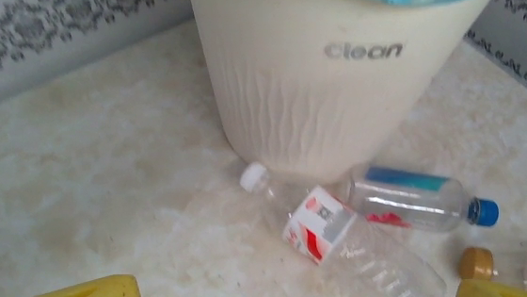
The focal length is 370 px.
After mirroring the image left-to-right, would the blue-capped bottle at pixel (414, 199) sit to the right or left of the white cap at pixel (253, 177)? Answer: left
Pushing the blue-capped bottle at pixel (414, 199) rightward: does that bring it nearer the image centre? Answer: no
